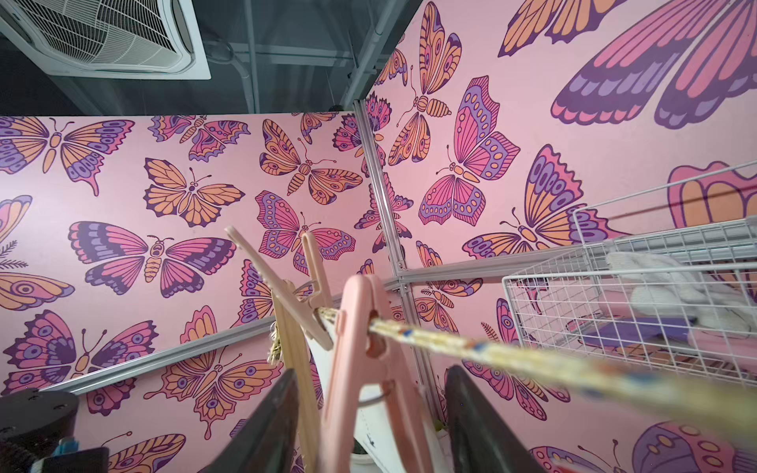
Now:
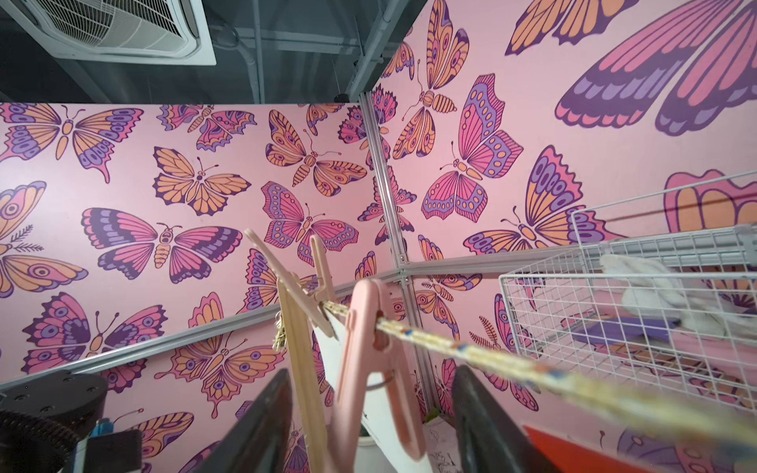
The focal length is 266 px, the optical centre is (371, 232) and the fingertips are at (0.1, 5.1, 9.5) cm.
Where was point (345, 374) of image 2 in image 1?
[335, 383]
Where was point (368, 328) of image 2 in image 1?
[359, 330]
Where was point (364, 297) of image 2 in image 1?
[355, 295]
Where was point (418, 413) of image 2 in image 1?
[424, 430]
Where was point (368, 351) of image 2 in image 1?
[360, 358]
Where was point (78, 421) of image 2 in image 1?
[42, 443]
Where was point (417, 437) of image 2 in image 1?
[421, 455]
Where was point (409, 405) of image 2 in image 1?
[412, 420]
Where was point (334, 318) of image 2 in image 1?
[330, 325]
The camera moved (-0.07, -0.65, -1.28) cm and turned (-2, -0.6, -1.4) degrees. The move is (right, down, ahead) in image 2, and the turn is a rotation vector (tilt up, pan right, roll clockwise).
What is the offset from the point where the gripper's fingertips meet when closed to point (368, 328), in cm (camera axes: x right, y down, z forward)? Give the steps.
In image 1: (359, 330)
Lens distortion: small
With the camera's turn undone = (359, 330) rotated by (2, 0.6, 1.4) degrees = (360, 319)
Parallax in y = 319 − 328 = -9 px, too small to triangulate
Depth by eye ≈ 8.6 cm
Right of the camera ≈ -0.1 cm
Down from the camera ≈ 2.9 cm
Offset = (right, down, depth) − fingertips = (-0.1, 2.9, 8.6) − (0.1, 5.1, 9.5) = (-0.2, -2.2, -0.9) cm
Would closing now pinch that exact spot? no
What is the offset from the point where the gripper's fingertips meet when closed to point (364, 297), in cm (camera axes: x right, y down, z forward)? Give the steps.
In image 1: (355, 295)
Lens distortion: small
With the camera's turn undone = (355, 295) rotated by (2, 0.6, 1.4) degrees = (356, 285)
Parallax in y = 285 − 297 = -12 px
Pixels from centre = 285 − 232 = 53 px
Depth = (focal length × move down − pixels from centre × move ahead) ÷ parallax = (266 × (-0.65) − 53 × (-1.28)) ÷ (-12) = (-172.9 − (-67.84)) ÷ (-12) = -105.06 ÷ (-12) = 8.8 cm
Right of the camera = (x − centre x) × depth ÷ focal length = (364 − 371) × 8.8 ÷ 266 = -0.2 cm
Down from the camera = (y − centre y) × depth ÷ focal length = (297 − 232) × 8.8 ÷ 266 = 2.2 cm
Offset = (right, down, depth) − fingertips = (-0.2, 2.2, 8.8) − (0.1, 5.1, 9.5) = (-0.3, -2.9, -0.7) cm
Would closing now pinch that exact spot? no
